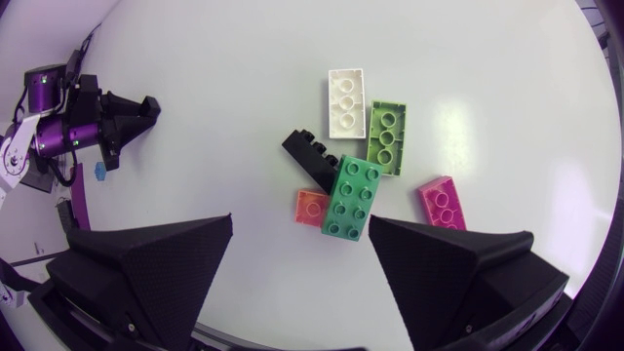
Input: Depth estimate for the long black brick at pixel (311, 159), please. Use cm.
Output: 19 cm.
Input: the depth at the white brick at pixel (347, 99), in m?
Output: 0.19 m.
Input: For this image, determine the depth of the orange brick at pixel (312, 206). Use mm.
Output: Around 198 mm.
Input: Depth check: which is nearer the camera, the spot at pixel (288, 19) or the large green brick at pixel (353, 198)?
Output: It looks like the large green brick at pixel (353, 198) is nearer.
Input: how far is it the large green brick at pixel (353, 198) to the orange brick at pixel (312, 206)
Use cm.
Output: That's roughly 5 cm.
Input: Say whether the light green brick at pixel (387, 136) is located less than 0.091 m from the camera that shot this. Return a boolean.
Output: False
